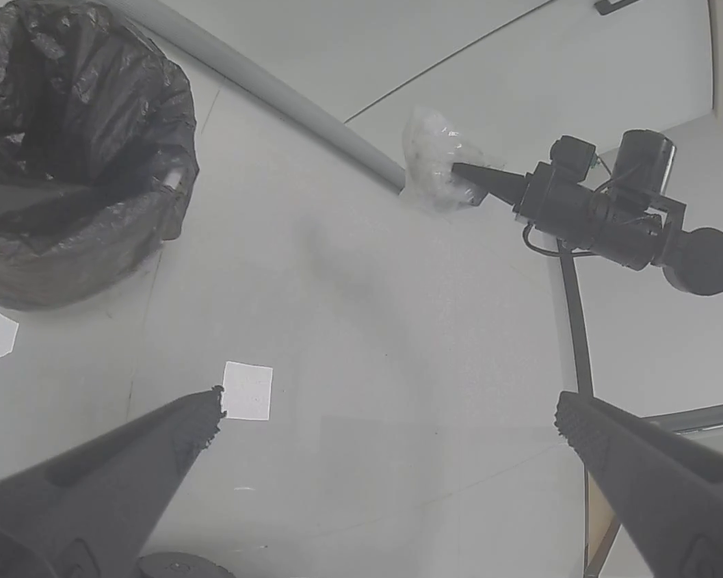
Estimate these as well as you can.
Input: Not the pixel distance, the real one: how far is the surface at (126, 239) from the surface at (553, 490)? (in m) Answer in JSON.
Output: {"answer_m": 1.833}
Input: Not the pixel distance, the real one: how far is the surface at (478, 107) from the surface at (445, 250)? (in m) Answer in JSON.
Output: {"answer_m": 0.543}
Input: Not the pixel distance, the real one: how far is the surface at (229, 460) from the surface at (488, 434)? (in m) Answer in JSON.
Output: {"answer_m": 0.825}
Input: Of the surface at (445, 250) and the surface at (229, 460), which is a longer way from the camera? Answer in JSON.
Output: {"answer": "surface at (445, 250)"}
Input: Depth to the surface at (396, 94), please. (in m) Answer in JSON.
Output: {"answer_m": 0.551}
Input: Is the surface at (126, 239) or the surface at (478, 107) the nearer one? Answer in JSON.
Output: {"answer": "surface at (126, 239)"}
